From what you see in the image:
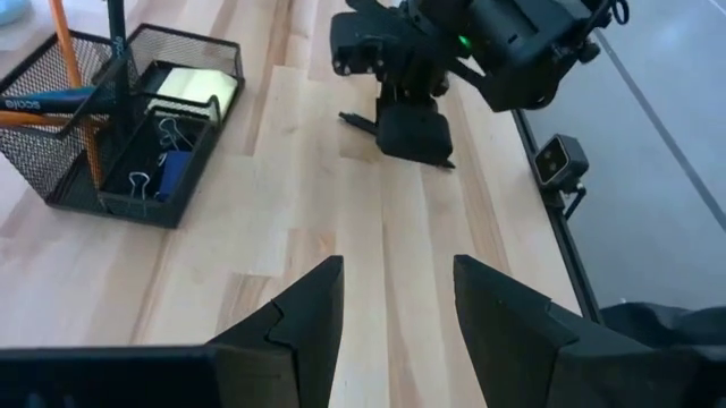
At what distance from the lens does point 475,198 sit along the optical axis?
42.9cm

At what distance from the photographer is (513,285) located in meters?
0.084

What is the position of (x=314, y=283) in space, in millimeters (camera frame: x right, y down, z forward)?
(-12, 18, 85)

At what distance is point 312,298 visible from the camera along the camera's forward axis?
0.077 metres

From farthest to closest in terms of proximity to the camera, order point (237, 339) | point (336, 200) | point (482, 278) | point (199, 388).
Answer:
point (336, 200) → point (482, 278) → point (237, 339) → point (199, 388)

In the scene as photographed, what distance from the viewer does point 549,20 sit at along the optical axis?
255 millimetres

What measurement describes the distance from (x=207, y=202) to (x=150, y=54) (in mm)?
199

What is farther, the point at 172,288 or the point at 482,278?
the point at 172,288

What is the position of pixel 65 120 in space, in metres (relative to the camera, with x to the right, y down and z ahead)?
(-0.216, -0.062, 0.261)

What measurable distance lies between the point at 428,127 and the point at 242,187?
0.203 metres

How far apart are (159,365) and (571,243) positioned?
462 millimetres

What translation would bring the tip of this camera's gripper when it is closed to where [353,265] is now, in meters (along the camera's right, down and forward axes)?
(-0.022, 0.036, 0.236)

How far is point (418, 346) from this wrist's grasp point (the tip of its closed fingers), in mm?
237

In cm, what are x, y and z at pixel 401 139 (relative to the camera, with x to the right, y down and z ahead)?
(3.6, -7.0, 38.6)

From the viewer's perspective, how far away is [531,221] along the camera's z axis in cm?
42.7

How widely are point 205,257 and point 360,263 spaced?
13.8 cm

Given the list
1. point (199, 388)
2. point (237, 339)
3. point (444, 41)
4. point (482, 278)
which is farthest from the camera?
point (444, 41)

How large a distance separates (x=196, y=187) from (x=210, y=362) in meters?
0.353

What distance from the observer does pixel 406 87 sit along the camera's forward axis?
34.7 cm

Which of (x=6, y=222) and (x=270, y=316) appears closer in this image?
(x=270, y=316)

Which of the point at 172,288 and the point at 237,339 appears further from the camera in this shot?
the point at 172,288

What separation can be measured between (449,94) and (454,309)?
32.8 cm

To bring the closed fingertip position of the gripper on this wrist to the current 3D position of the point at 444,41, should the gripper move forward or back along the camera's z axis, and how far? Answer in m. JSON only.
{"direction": "forward", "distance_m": 0.177}

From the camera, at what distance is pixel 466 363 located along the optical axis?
0.324 meters

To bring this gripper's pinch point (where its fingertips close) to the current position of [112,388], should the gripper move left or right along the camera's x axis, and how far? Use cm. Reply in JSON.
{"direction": "left", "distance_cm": 3.5}

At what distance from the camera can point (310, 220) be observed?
36.0 cm

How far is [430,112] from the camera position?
0.397m
